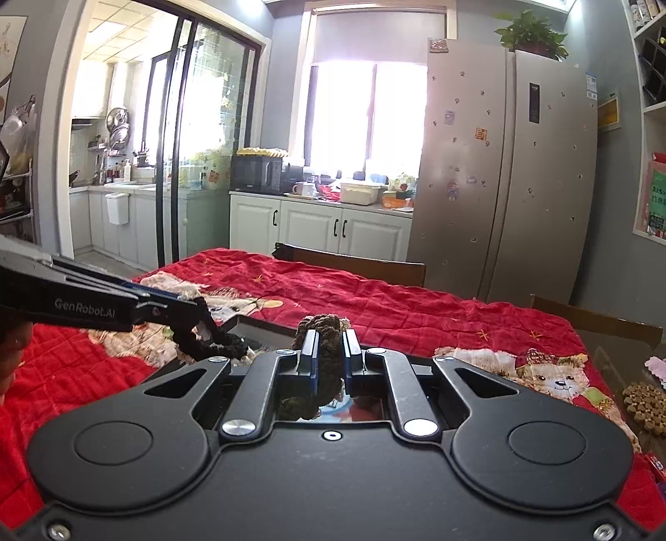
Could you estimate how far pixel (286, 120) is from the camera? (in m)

2.33

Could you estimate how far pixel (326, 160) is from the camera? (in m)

2.40

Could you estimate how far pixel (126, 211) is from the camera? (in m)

2.49

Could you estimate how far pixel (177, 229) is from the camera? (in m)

1.93

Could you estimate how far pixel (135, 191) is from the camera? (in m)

2.39

